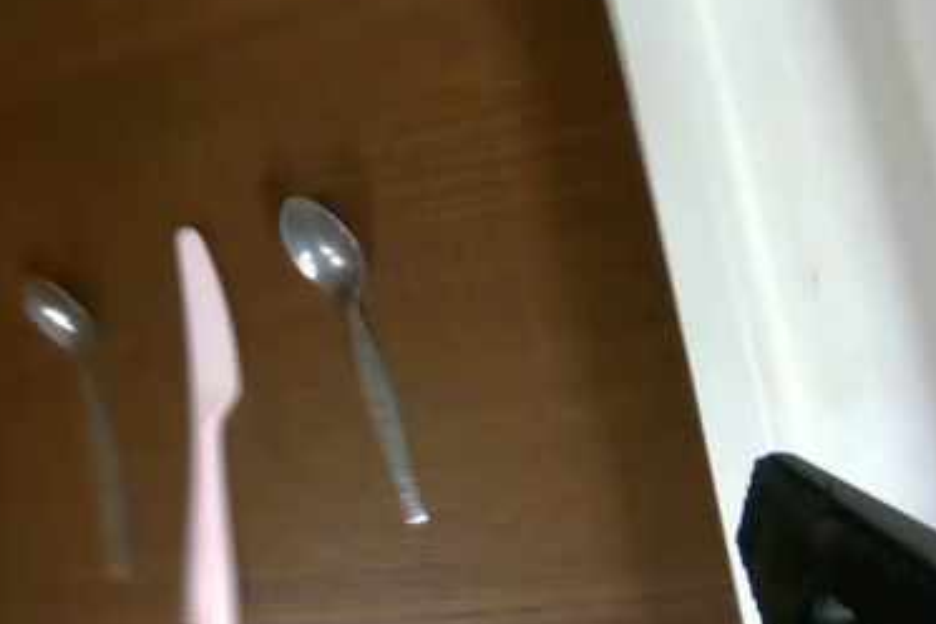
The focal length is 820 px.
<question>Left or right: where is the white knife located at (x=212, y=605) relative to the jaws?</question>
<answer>Left.</answer>
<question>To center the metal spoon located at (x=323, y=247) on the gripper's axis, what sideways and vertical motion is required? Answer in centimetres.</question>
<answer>1.4 centimeters left / 7.8 centimeters down.</answer>
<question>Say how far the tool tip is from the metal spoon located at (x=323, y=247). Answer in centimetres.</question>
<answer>22.1 centimeters.</answer>
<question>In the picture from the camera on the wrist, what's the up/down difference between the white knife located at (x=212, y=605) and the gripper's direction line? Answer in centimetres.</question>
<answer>23.8 centimeters down.</answer>
